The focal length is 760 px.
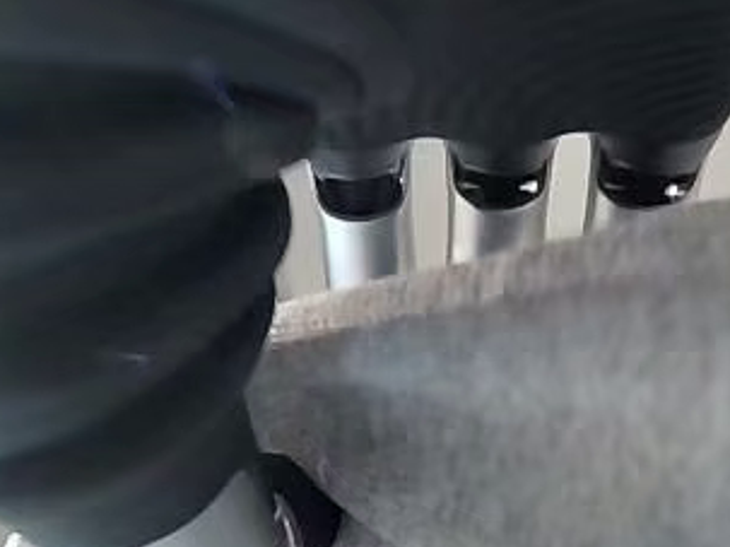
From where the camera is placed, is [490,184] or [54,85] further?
[490,184]

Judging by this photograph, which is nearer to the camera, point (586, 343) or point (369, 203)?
point (586, 343)

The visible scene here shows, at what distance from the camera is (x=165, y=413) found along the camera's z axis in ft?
0.265

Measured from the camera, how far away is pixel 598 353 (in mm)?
91

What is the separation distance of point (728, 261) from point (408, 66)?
4.2 cm

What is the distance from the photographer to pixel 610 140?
0.104 metres

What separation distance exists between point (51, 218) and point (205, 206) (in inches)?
0.58

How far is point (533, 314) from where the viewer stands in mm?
96

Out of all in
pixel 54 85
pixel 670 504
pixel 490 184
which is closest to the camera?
pixel 54 85

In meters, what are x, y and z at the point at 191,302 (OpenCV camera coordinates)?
(-0.017, 0.003, 0.077)

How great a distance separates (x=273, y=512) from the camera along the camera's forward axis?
0.103 metres

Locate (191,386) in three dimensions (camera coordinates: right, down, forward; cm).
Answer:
(-1.8, 1.2, 8.2)

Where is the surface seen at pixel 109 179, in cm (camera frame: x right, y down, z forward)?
(-2.0, -0.7, 6.5)

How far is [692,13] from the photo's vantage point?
7.8cm

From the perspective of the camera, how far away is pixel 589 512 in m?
0.089

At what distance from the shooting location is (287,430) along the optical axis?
0.372ft

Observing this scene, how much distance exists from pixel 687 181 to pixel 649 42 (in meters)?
0.044

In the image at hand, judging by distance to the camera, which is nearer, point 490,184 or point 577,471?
point 577,471

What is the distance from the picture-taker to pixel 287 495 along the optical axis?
0.350 feet

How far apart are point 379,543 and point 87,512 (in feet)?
0.135

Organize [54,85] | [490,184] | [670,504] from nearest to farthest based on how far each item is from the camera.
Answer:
[54,85] → [670,504] → [490,184]

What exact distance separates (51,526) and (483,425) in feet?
0.167

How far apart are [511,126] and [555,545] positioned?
2.09 inches
